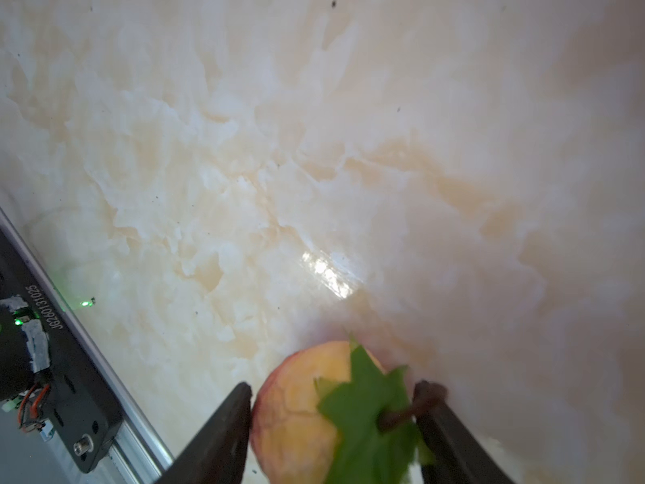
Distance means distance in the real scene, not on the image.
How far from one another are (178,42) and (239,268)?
4.08 inches

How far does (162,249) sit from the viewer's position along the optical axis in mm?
153

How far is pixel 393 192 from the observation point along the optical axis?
0.315 feet

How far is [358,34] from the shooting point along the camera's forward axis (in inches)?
3.72

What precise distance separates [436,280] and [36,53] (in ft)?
0.90

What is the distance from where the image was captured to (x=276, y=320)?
0.12 m

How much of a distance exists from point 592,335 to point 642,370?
0.045 feet

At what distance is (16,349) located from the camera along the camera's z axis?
0.625ft

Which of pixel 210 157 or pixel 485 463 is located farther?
pixel 210 157

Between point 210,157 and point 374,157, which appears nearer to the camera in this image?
point 374,157

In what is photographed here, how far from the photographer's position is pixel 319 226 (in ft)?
0.36

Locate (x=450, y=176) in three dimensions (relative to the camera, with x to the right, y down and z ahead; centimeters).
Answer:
(4.2, -2.0, 8.8)

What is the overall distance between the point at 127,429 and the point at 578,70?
11.32 inches

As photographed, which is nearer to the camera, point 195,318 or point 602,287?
point 602,287

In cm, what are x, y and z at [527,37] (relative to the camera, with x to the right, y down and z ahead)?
(5.8, -5.4, 7.5)

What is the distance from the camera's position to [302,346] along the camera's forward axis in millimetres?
121

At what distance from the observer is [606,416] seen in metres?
0.08
